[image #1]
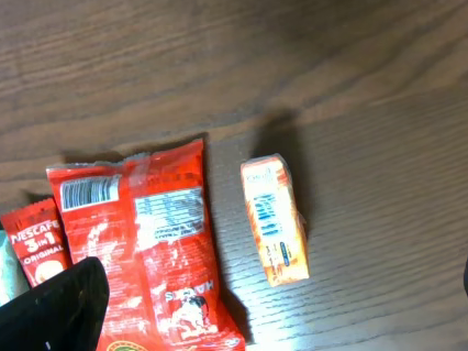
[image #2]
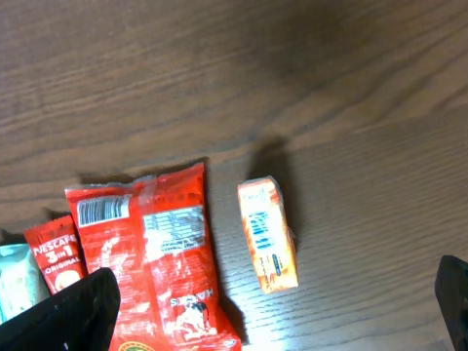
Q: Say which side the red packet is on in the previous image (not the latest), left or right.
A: Left
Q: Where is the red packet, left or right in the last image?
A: Left
